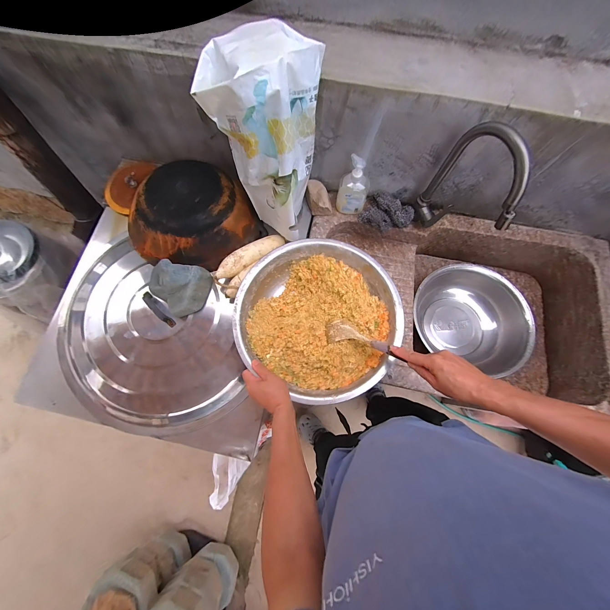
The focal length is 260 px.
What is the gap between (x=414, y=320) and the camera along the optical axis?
74.3 centimetres

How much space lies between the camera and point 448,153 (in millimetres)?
591

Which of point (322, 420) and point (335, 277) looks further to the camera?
point (322, 420)

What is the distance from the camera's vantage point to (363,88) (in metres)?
0.51

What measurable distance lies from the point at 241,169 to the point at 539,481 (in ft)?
2.21

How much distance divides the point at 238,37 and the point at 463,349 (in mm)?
948

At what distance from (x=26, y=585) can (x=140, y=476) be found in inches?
18.79

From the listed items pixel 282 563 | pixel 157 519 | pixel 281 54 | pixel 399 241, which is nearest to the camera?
pixel 282 563

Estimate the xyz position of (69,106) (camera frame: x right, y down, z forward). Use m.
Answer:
(-0.621, -0.524, 0.680)

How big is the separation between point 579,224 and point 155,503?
182.8 cm

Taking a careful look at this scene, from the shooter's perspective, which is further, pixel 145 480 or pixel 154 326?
pixel 145 480

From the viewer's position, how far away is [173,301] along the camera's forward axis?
61.6 centimetres

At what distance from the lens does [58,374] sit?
667 millimetres

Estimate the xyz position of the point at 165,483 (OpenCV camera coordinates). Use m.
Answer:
(-0.609, 0.776, 1.122)

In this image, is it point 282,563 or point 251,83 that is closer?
point 282,563

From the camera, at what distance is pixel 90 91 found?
63.6 cm

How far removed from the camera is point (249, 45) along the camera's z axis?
377 millimetres

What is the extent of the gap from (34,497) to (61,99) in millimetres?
1490

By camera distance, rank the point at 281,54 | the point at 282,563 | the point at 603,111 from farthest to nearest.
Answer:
the point at 603,111
the point at 281,54
the point at 282,563

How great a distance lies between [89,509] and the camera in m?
1.12

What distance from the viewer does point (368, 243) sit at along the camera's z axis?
820mm

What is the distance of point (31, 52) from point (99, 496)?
1.55 m

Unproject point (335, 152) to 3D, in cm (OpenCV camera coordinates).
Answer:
(7.9, -39.1, 65.9)
